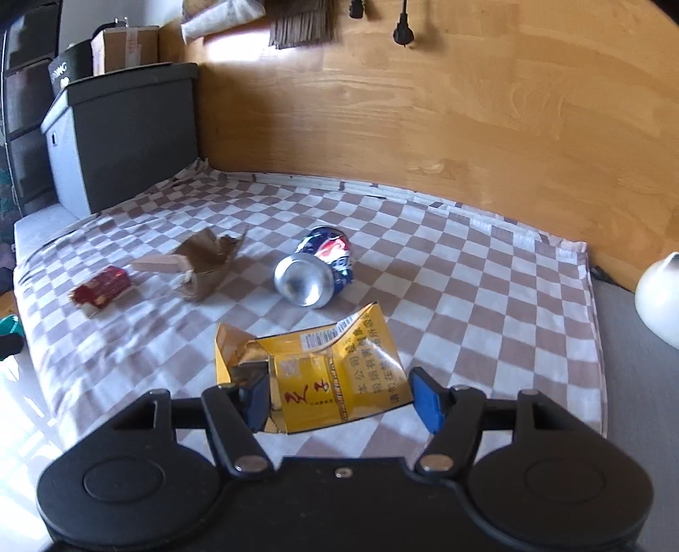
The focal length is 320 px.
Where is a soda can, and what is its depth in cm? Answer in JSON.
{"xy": [316, 271], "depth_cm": 31.6}
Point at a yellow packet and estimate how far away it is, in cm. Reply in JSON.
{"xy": [322, 374], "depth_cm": 12.8}
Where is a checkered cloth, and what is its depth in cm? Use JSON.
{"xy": [487, 271], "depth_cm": 40.3}
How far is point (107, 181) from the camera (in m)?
0.555
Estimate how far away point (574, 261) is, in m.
0.420
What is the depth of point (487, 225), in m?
0.489
